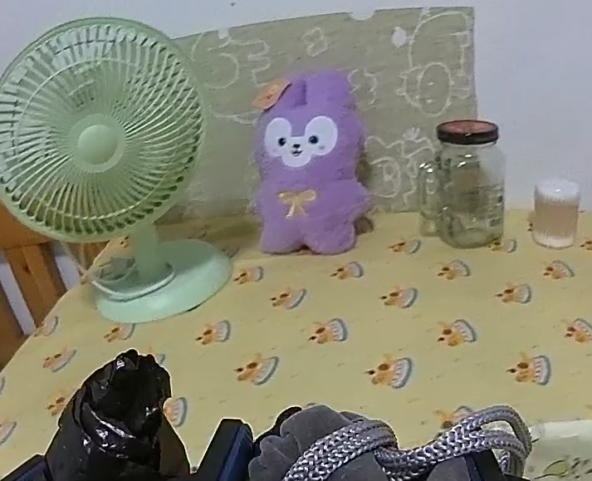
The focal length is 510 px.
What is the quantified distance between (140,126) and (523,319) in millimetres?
389

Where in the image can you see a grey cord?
(354, 450)

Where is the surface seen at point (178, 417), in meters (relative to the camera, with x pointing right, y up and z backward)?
(-0.099, -0.142, -0.395)

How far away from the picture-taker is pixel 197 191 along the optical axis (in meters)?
0.74

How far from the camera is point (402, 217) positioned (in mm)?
680

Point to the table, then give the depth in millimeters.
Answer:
[325, 296], 527 millimeters

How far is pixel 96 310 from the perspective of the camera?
579 mm

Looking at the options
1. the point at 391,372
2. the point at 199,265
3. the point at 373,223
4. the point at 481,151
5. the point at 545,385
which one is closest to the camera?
the point at 545,385

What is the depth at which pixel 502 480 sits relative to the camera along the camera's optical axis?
83 millimetres

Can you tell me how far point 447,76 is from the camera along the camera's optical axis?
1.992 ft

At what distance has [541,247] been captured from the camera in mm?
554

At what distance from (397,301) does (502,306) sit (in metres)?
0.10

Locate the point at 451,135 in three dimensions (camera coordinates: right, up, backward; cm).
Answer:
(16.7, 11.8, -53.5)

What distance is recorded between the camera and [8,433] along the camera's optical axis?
39.8cm

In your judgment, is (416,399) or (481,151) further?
(481,151)

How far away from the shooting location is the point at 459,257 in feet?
1.83

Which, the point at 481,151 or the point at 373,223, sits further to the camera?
the point at 373,223

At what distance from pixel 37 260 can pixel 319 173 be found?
0.53m

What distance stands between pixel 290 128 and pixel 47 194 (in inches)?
11.51
